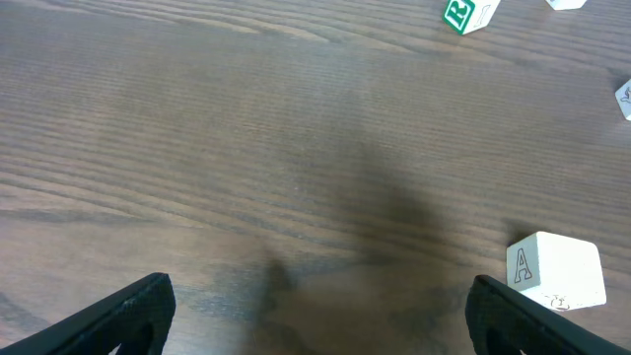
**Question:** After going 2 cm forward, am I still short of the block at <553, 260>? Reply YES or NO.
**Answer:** YES

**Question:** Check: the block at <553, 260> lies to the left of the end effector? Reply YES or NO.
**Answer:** NO

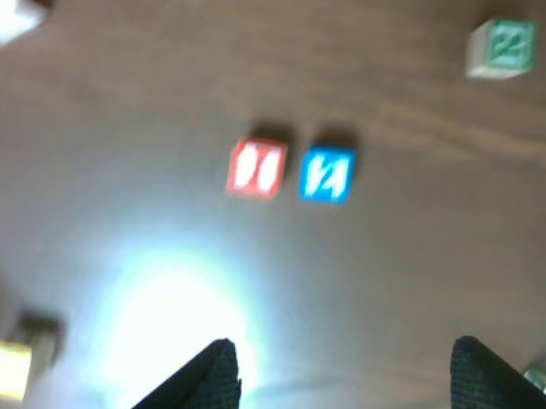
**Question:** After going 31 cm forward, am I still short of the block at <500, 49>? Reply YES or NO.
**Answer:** NO

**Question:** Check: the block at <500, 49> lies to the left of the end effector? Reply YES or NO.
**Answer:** NO

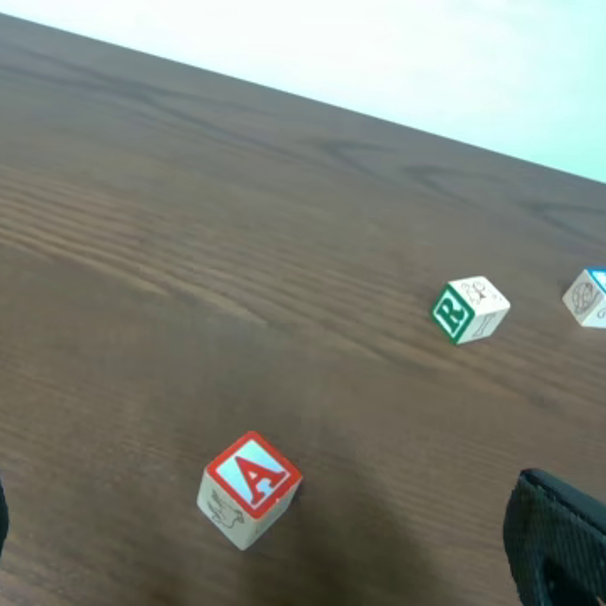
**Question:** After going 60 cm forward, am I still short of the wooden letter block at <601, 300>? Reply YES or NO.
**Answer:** NO

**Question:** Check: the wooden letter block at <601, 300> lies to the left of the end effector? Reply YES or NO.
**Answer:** NO

